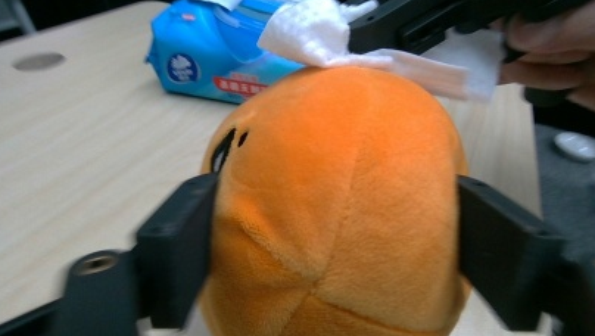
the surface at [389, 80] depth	10.4 centimeters
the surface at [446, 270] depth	7.8 centimeters
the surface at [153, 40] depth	29.1 centimeters
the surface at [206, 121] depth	29.0 centimeters
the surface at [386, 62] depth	11.1 centimeters
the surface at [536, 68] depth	16.1 centimeters
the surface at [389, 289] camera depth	7.1 centimeters
